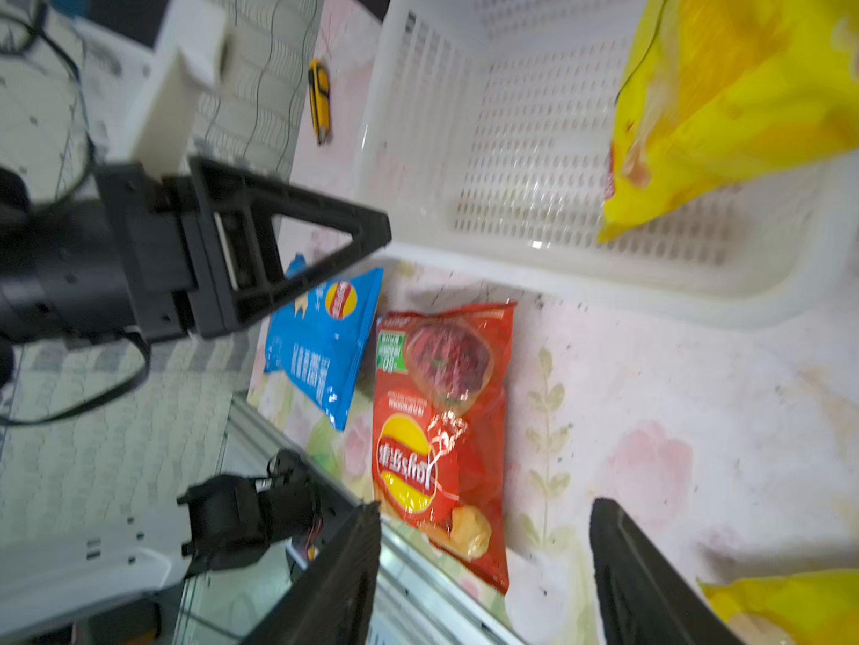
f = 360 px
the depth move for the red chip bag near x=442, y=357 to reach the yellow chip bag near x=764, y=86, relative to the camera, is closer
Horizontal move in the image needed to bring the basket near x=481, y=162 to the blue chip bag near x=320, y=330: left.
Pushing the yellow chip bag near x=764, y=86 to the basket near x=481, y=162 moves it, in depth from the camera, farther
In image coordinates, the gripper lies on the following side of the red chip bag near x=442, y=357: right.
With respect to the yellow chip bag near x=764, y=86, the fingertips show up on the left side of the frame.
